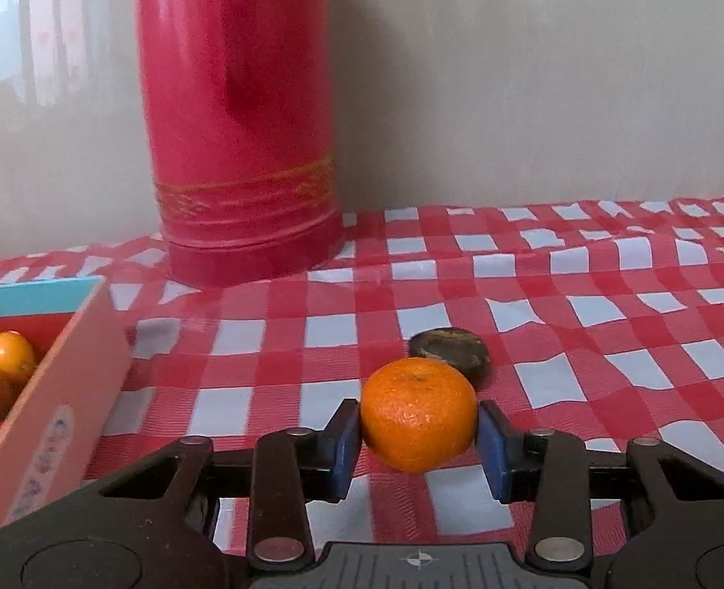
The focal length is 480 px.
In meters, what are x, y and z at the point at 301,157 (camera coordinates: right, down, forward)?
(-0.042, -0.093, 0.317)

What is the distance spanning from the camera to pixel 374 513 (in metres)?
0.172

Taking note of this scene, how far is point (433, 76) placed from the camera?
0.413m

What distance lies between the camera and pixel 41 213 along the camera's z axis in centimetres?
45.6

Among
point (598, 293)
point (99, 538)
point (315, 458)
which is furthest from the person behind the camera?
point (598, 293)

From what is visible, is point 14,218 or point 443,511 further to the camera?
point 14,218

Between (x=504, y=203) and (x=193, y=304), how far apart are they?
1.062ft

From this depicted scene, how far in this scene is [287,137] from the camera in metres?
0.303

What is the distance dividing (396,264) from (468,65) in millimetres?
224

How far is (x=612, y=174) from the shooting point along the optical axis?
0.460 meters

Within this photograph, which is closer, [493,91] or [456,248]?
[456,248]

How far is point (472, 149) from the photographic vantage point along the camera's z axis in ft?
1.467

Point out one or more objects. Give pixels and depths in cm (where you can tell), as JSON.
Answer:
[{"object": "orange cardboard box", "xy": [45, 430], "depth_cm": 16.1}, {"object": "orange mandarin", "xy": [417, 413], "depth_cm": 13.1}, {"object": "tall red thermos", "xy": [238, 70], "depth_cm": 24.9}, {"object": "dark brown round fruit", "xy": [449, 350]}, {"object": "red checked tablecloth", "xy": [644, 340], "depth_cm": 24.8}]

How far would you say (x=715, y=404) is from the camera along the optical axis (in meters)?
0.194

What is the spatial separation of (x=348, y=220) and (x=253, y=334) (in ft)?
0.593

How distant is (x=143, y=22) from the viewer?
0.263m

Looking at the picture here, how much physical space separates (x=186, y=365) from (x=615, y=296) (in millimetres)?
275

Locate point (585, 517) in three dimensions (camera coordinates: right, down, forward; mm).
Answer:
(35, 36, 65)
